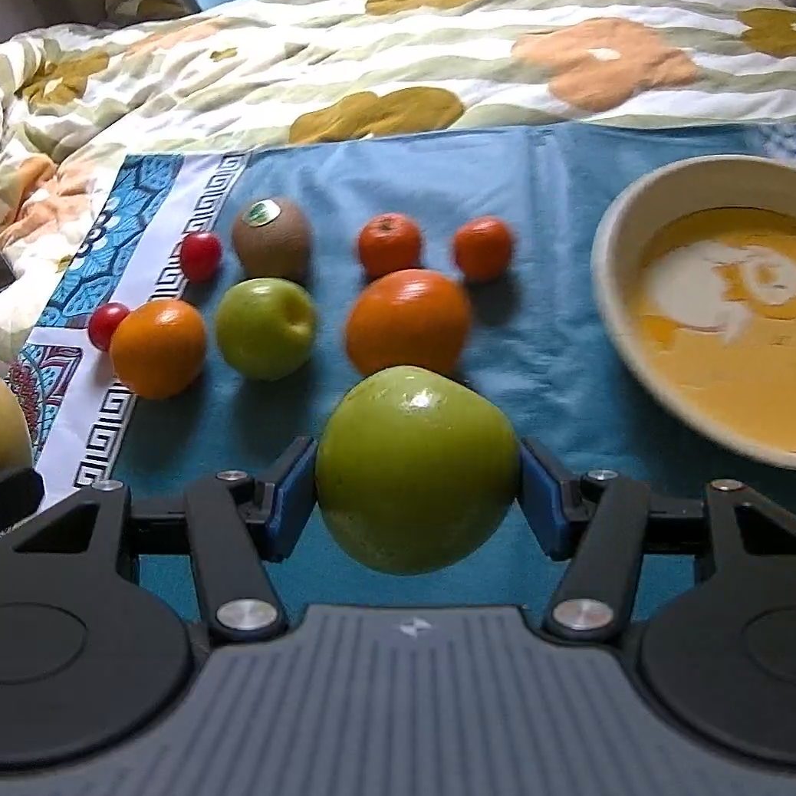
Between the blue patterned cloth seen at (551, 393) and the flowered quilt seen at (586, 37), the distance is 78.5 cm.
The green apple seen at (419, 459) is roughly 4.6 cm across.
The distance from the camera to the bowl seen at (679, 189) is 30.3 cm.
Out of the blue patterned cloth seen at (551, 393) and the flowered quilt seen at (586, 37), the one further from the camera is the flowered quilt.
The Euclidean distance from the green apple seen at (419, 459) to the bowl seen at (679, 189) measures 26.3 cm.
